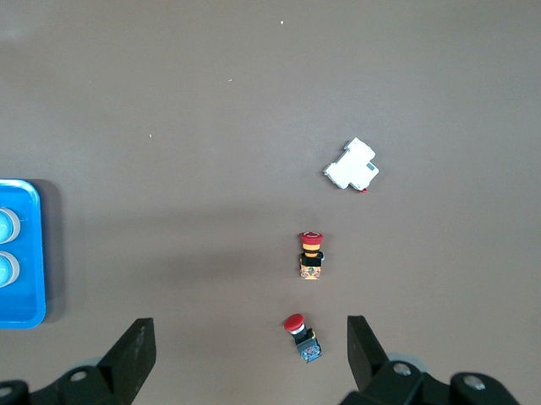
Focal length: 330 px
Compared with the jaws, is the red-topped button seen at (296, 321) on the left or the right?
Right.
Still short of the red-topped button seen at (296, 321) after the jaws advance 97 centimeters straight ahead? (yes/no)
No.
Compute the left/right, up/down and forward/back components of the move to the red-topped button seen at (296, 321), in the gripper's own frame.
5.6 centimeters to the right, then 19.3 centimeters down, then 39.0 centimeters forward.
